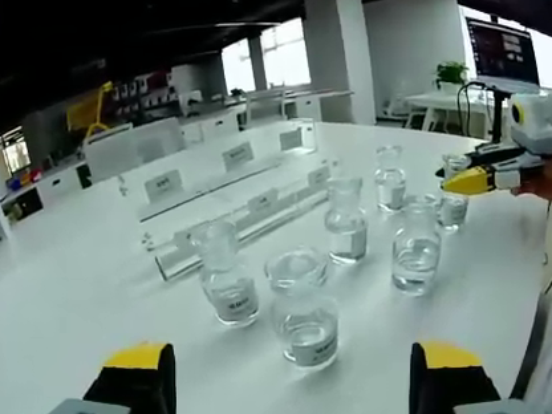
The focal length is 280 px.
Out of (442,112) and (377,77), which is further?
(377,77)

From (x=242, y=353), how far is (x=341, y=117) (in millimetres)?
4065

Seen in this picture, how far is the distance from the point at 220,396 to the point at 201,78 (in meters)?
6.164

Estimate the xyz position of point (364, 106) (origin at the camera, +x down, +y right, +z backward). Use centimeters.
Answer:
(-156.6, 135.5, -402.3)

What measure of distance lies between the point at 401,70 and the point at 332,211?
504.3 centimetres

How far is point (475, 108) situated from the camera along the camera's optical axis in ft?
5.210

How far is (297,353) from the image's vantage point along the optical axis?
175 mm

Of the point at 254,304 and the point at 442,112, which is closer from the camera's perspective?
the point at 254,304

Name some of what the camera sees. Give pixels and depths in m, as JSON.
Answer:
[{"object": "worktop", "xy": [57, 285], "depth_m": 0.337}]

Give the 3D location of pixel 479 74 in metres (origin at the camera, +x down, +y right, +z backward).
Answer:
(-0.445, 0.666, -0.672)

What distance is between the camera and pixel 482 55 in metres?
0.650

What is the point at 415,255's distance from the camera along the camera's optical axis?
0.718 feet

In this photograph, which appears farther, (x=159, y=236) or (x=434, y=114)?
(x=434, y=114)

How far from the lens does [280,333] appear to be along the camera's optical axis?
0.585ft

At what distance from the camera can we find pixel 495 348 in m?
0.151

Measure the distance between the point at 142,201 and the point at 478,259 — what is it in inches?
16.21

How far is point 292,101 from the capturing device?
296.7cm

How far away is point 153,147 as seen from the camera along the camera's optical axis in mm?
1103
